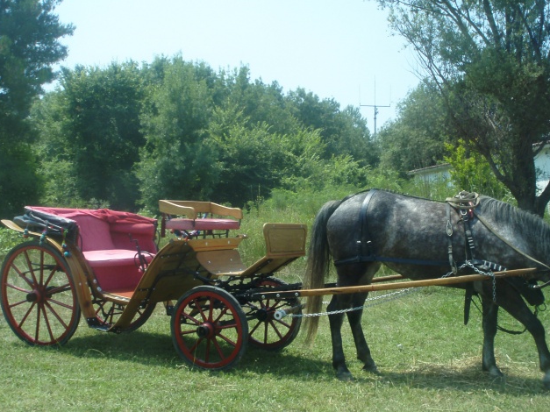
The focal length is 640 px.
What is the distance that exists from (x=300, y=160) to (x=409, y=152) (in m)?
10.2

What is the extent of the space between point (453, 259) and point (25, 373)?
392cm

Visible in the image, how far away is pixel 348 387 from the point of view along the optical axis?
534cm

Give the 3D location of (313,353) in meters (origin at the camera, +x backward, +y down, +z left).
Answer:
(-6.81, 1.57, -0.41)

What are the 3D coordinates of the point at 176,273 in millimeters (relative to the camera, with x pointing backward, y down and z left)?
(-6536, 681, 995)

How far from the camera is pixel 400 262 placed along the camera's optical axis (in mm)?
5803

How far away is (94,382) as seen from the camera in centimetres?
546

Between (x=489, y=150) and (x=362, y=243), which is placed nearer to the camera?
(x=362, y=243)

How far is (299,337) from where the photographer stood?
7.53m

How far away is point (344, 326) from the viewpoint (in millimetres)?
8347

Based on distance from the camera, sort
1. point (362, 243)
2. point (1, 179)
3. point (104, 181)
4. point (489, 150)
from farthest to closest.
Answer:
1. point (104, 181)
2. point (1, 179)
3. point (489, 150)
4. point (362, 243)

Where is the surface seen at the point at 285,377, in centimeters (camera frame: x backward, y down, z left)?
(-575, 154, -10)

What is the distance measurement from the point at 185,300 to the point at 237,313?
1.90 feet

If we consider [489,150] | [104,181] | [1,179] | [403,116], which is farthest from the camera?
[403,116]

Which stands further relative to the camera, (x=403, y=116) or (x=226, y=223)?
(x=403, y=116)

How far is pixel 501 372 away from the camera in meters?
5.67

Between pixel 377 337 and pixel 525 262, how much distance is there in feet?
8.20

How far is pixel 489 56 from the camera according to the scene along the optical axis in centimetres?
1213

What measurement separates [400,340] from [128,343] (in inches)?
120

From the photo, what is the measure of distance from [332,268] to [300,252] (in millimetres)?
517

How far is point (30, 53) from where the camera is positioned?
22.3 meters

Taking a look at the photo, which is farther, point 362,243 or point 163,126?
point 163,126

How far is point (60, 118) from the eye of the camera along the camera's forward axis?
28009 millimetres
